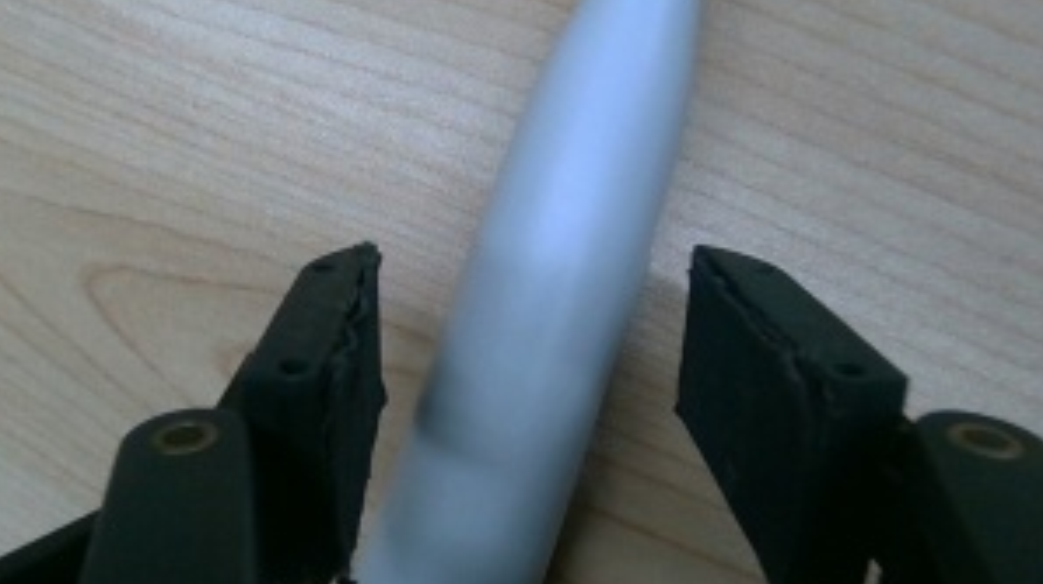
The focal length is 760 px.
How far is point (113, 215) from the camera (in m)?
0.134
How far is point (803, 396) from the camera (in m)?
0.069
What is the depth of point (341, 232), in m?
0.129
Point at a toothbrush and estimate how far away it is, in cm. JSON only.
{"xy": [568, 239], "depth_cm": 10.5}
